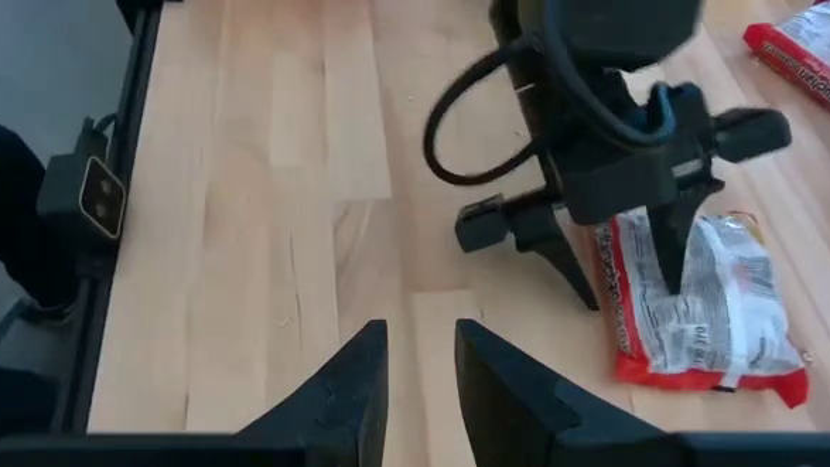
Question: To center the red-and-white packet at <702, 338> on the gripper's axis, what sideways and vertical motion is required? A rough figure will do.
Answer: right by 182 millimeters; down by 86 millimeters

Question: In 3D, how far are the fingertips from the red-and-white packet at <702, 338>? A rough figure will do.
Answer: 248 millimeters

